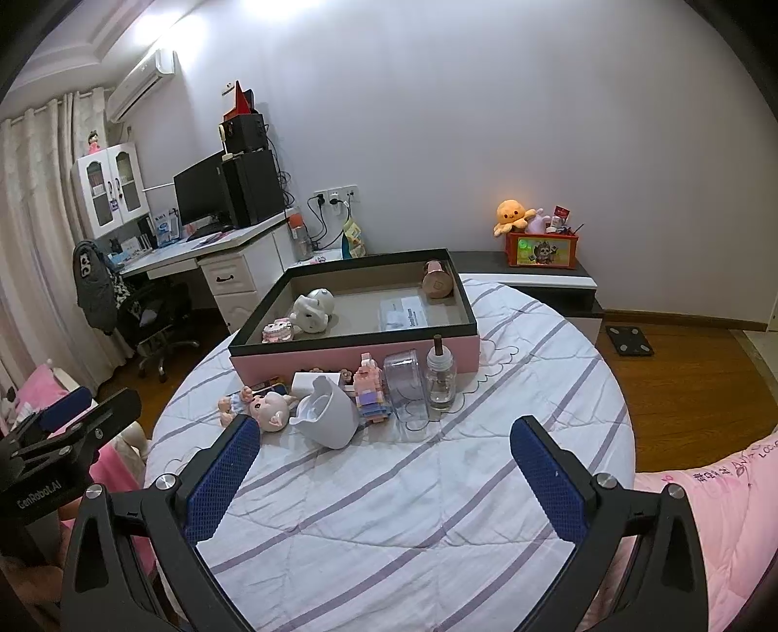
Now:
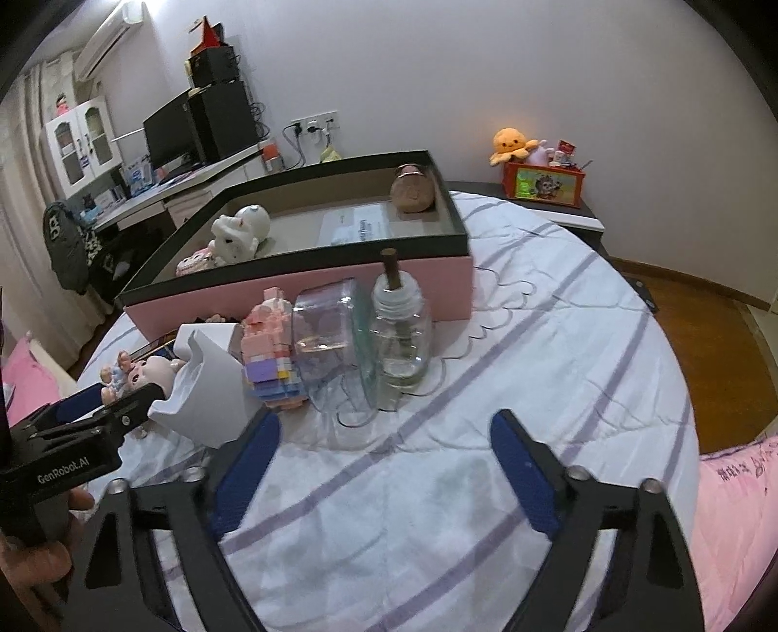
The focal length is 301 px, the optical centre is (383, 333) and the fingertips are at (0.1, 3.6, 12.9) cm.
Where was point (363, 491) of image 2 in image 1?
[425, 461]
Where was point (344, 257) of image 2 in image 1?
[406, 337]
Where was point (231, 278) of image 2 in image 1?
[328, 346]
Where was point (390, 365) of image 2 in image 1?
[434, 397]
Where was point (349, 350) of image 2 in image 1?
[418, 388]
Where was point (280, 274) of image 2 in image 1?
[365, 345]
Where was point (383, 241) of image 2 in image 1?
[430, 328]
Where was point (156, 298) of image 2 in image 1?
[262, 354]
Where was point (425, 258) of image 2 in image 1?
[453, 337]
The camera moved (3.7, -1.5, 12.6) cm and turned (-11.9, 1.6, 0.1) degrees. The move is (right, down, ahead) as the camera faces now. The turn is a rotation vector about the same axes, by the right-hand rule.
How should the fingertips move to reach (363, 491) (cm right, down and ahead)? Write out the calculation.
Same point in image 1: (425, 461)
Lens distortion: large, but it mostly cancels out here
With the camera's turn undone = (425, 461) rotated by (11.9, -1.6, -0.1) degrees = (414, 392)
Shift in y = 392 - 491 = -99 px
Pixels from centre = 392 - 333 = 59 px
Depth = (focal length * move down - pixels from centre * move ahead) / shift = (301 * (-1.5) - 59 * 12.6) / (-99) = (-451.5 - 743.4) / (-99) = -1194.9 / (-99) = 12.1 cm
Right of the camera ~ -0.9 cm
Down from the camera ~ 7.0 cm
Offset = (right, down, depth) - fingertips = (-0.9, 7.0, 12.1) - (0.1, 3.6, 12.9) = (-1.0, 3.4, -0.8) cm
Would closing now pinch that exact spot? no
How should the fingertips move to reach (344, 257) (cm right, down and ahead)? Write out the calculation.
Same point in image 1: (406, 337)
Lens distortion: small
With the camera's turn undone = (406, 337) rotated by (11.9, -1.6, -0.1) degrees = (398, 274)
Shift in x = 398 - 344 = 54 px
Pixels from centre = 398 - 383 = 15 px
Depth = (focal length * move right - pixels from centre * move ahead) / shift = (301 * 3.7 - 15 * 12.6) / 54 = (1113.7 - 189) / 54 = 924.7 / 54 = 17.1 cm
Right of the camera = (x - centre x) * depth / focal length = (344 - 383) * 17.1 / 301 = -2.2 cm
Down from the camera = (y - centre y) * depth / focal length = (257 - 333) * 17.1 / 301 = -4.3 cm
Offset = (right, down, depth) - fingertips = (-2.2, -4.3, 17.1) - (0.1, 3.6, 12.9) = (-2.3, -7.9, 4.2) cm
Would closing now pinch that exact spot? no
